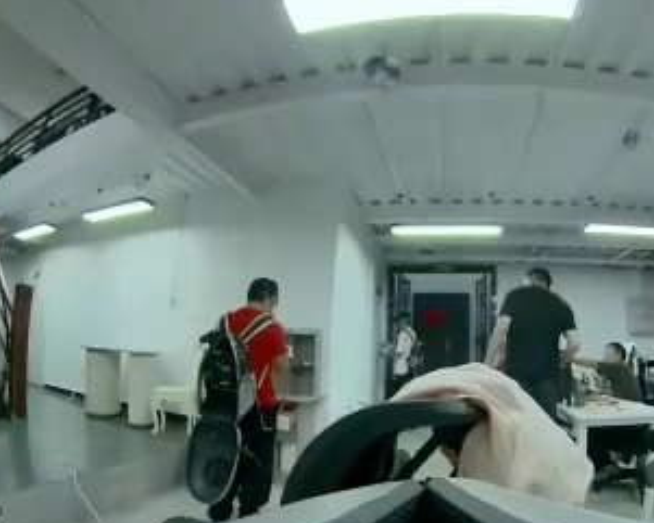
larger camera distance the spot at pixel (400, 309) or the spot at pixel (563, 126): The spot at pixel (400, 309)
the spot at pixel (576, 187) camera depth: 2.88 m
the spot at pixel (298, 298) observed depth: 3.29 m
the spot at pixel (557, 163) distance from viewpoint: 2.61 m
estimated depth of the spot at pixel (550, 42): 1.52 m
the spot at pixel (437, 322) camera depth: 4.83 m
